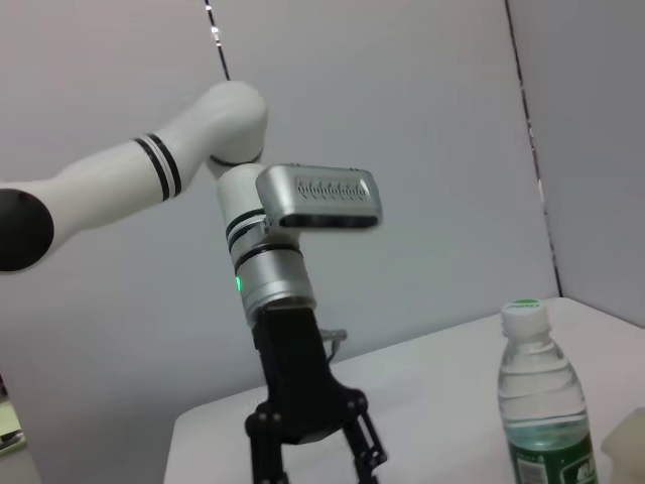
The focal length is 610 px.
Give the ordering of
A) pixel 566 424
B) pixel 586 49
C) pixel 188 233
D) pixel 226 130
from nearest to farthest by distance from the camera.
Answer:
1. pixel 566 424
2. pixel 226 130
3. pixel 586 49
4. pixel 188 233

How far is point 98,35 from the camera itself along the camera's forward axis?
774 millimetres

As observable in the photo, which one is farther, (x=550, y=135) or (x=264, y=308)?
(x=550, y=135)

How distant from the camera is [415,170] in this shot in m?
0.868

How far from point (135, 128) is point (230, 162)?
0.281 m

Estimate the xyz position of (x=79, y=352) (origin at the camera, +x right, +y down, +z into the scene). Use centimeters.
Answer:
(-34.1, 14.8, 83.8)

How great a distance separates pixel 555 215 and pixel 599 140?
0.171 meters

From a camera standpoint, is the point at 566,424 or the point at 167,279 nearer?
the point at 566,424

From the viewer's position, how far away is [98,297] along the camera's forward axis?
2.718ft

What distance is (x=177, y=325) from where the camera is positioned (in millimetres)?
853

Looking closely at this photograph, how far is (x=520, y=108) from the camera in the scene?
2.858 ft

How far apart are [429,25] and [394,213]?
0.259 meters

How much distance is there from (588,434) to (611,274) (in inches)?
16.14

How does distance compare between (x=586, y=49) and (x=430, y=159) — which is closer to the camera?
(x=586, y=49)

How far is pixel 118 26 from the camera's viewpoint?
776 millimetres

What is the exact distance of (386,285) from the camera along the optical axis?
89.6 cm

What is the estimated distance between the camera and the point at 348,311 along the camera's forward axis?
2.931 feet

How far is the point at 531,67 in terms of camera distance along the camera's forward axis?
0.830 m

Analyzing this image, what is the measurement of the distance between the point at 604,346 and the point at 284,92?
0.515 m

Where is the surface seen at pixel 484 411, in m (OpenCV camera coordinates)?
(0.166, 0.181, 0.660)

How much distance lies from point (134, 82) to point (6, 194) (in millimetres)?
381

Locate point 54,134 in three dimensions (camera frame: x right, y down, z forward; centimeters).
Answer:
(-35.0, -13.9, 78.4)

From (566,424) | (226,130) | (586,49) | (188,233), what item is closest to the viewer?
(566,424)
